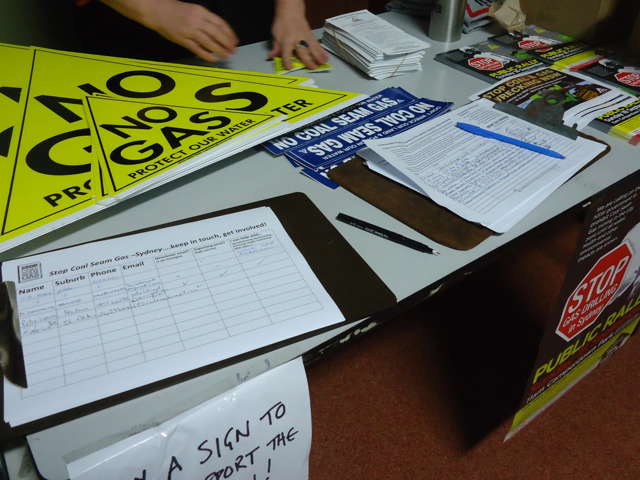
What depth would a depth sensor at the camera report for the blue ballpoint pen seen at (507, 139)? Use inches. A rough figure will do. 30in
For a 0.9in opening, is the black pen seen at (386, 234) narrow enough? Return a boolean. true
